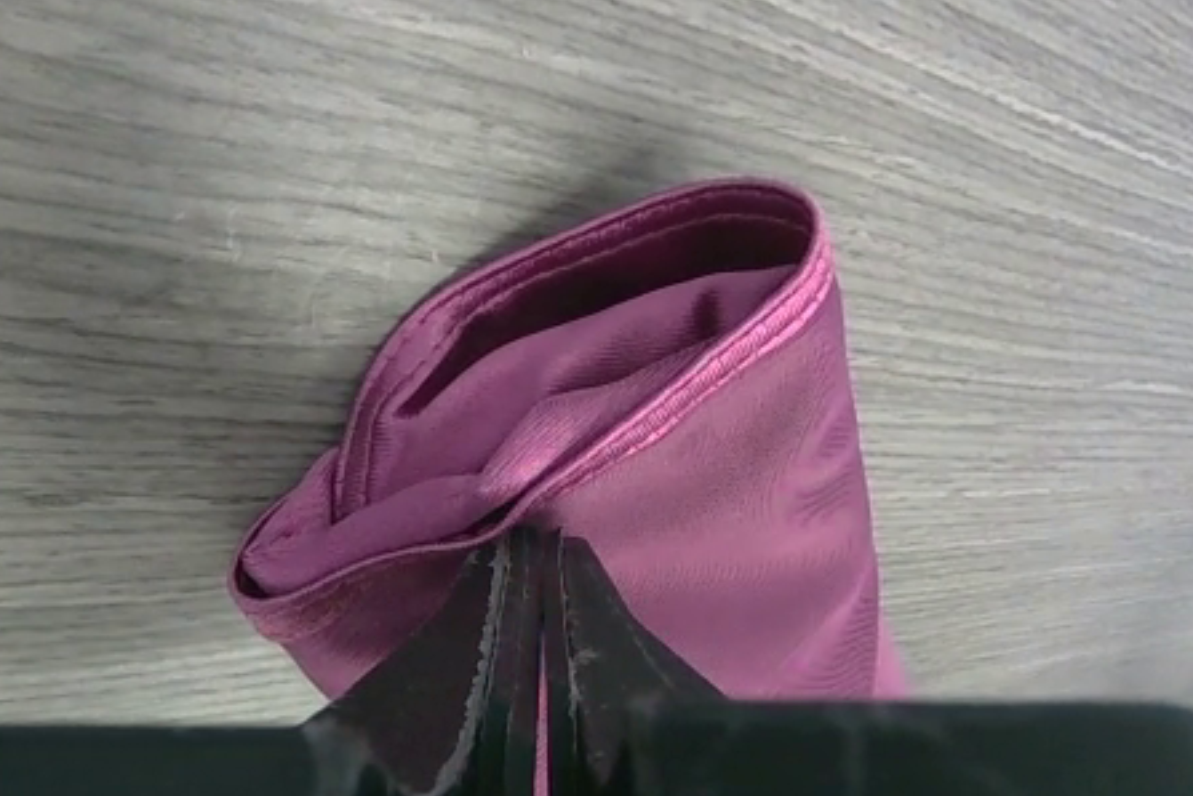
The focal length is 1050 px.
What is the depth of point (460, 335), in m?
0.144
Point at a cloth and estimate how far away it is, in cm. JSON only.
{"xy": [631, 383], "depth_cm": 13.8}
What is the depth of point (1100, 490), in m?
0.278
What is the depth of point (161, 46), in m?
0.111
